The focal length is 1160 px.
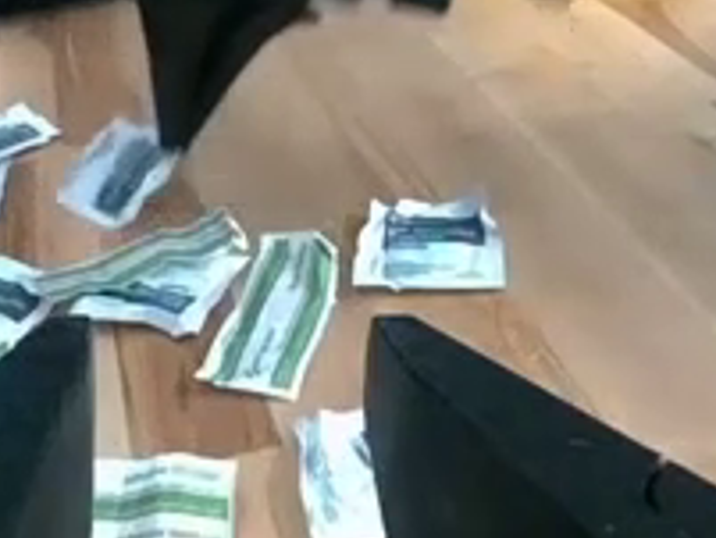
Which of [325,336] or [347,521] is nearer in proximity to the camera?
[347,521]

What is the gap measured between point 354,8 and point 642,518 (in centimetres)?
57.2

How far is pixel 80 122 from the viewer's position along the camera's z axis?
543 millimetres

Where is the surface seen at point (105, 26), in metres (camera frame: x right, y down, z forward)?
(-0.146, -0.140, 0.647)

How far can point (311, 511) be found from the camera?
315 millimetres

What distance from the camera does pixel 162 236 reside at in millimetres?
443

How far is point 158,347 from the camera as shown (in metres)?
0.38

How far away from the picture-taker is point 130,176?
0.49 m

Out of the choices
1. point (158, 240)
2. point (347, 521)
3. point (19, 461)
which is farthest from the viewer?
point (158, 240)

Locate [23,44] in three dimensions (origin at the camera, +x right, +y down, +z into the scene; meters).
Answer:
(-0.194, -0.130, 0.642)

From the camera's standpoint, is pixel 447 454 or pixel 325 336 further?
pixel 325 336

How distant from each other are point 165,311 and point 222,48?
11.0cm

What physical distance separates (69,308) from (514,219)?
162 mm

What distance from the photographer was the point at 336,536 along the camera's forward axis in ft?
1.01

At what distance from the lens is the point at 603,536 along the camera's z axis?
7.0cm

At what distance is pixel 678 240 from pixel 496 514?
1.128 feet

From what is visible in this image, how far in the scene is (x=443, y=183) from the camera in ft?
1.50
